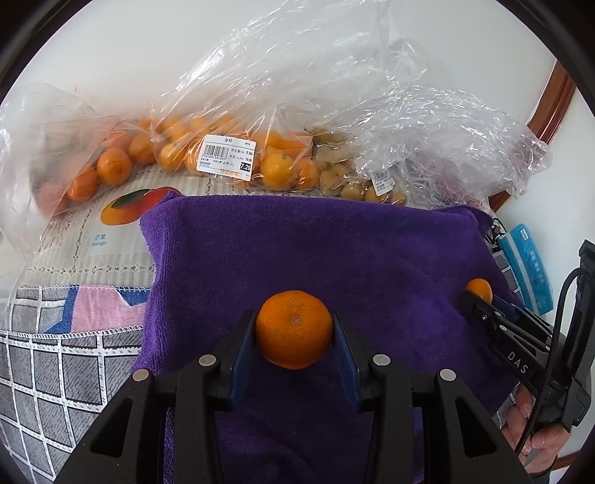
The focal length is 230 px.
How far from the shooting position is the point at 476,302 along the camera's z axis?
15.3 cm

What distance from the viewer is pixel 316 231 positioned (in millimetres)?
170

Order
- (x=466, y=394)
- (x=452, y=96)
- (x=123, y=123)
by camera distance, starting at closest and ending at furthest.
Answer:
1. (x=466, y=394)
2. (x=452, y=96)
3. (x=123, y=123)

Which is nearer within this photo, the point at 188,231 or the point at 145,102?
the point at 188,231

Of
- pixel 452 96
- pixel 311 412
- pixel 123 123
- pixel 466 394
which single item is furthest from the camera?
pixel 123 123

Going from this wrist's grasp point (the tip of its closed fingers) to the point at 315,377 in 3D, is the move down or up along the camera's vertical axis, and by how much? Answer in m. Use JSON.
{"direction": "down", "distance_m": 0.038}

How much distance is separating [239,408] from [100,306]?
0.117 meters

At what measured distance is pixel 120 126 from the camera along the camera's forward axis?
0.528 ft

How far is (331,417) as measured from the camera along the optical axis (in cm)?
11.4

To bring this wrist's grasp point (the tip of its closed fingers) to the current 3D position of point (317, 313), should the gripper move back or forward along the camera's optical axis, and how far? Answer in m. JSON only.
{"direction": "back", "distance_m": 0.022}

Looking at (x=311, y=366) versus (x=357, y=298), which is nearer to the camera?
(x=311, y=366)

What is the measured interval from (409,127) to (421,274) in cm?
14.5

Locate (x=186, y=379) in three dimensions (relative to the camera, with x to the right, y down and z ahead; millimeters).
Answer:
(-35, 39, 61)

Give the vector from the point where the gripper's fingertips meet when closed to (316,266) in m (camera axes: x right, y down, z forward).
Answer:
(0.017, -0.029, 0.038)

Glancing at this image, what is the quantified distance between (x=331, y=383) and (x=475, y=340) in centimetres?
15.9

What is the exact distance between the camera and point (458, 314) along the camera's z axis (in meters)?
0.171

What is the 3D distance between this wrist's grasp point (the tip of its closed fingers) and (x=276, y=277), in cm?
3.4

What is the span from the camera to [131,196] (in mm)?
168

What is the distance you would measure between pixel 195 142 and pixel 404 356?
254mm

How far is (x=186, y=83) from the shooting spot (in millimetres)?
150

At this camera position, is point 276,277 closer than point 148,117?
Yes

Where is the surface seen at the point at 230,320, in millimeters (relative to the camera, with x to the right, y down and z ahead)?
(-37, 36, 128)

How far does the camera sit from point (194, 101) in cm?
15.9

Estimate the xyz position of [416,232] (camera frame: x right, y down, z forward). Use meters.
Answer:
(0.124, -0.026, 0.206)

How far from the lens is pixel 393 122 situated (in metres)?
0.184

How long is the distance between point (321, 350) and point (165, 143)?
0.734 feet

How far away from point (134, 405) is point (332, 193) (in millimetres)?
219
